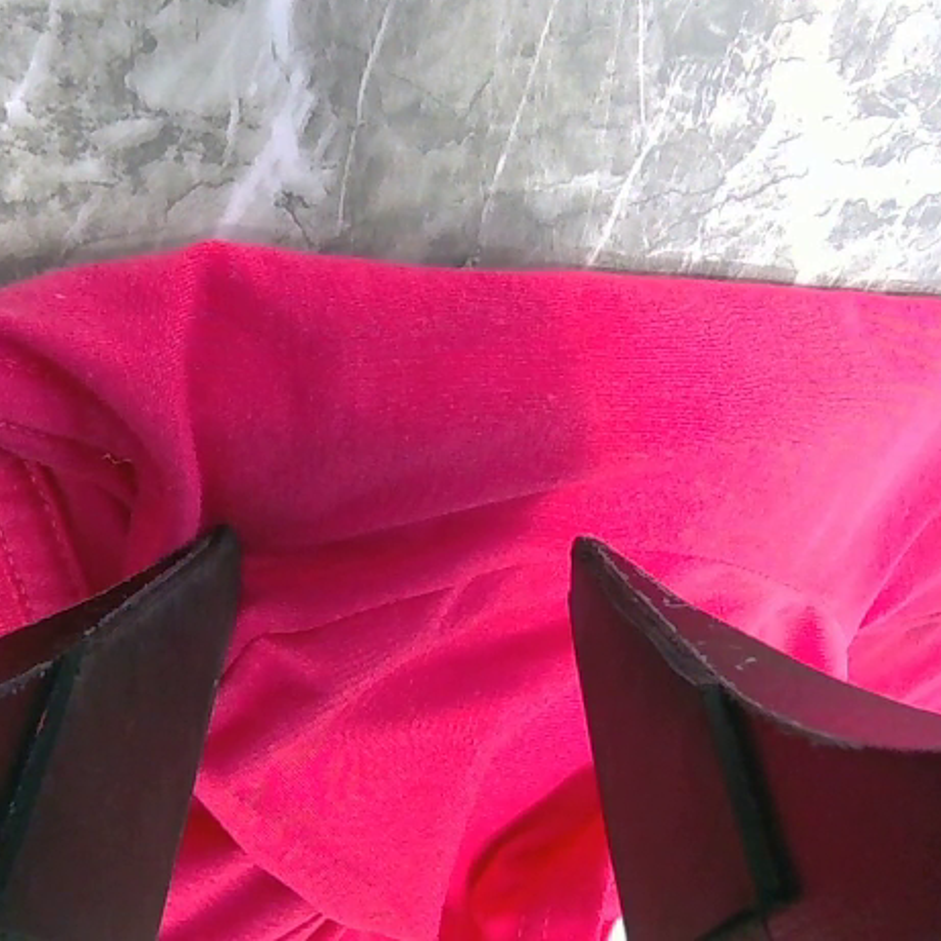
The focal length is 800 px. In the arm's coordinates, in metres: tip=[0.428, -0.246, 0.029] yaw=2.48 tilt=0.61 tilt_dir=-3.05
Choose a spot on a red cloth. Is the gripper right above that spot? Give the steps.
Red cloth: at (848, 470)
Spot straight below the gripper: (391, 543)
Error right in the picture ~ 0.133 m
Error up in the picture ~ -0.014 m, after correcting for the viewing angle (in raw pixels, the point is above the landing spot)
Picture right, in the arm's axes = (cos(yaw), sin(yaw)) = (cos(2.48), sin(2.48)) = (-0.789, 0.614)
Picture up, in the arm's axes = (-sin(yaw), cos(yaw)) = (-0.614, -0.789)
Move = error right * picture right + error up * picture up = 0.133 * (-0.789, 0.614) + (-0.014) * (-0.614, -0.789) = (-0.096, 0.093) m
New position = tip + move = (0.428, -0.246) + (-0.096, 0.093) = (0.332, -0.153) m
Length of the move = sqrt((-0.096)**2 + 0.093**2) = 0.134 m
Lined up (within 0.02 m)? 0.134 >= 0.02, so no
